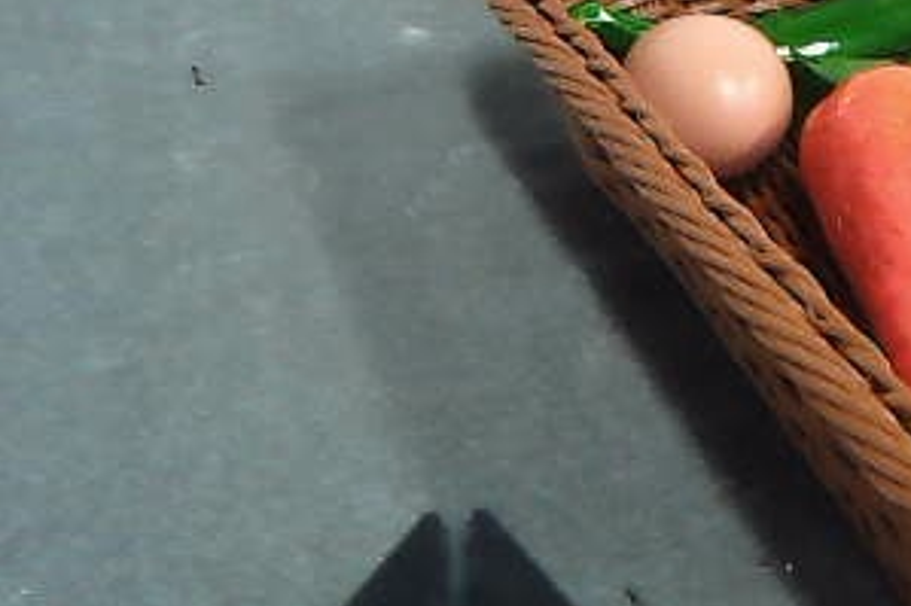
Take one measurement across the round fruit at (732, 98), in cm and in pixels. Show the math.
Physical span ~ 4.5 cm
Endpoints: (658, 24), (779, 145)
Apparent span = sqrt((779 - 658)**2 + (145 - 24)**2) = 171 px
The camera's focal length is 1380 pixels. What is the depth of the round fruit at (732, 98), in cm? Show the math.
Distance = focal length * physical span / apparent span = 1380 * 4.5 / 171 = 36.3 cm
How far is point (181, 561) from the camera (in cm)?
28.3
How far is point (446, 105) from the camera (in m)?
0.44
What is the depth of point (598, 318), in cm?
34.6
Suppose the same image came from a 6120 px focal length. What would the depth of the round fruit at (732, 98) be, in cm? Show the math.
Distance = focal length * physical span / apparent span = 6120 * 4.5 / 171 = 161.1 cm
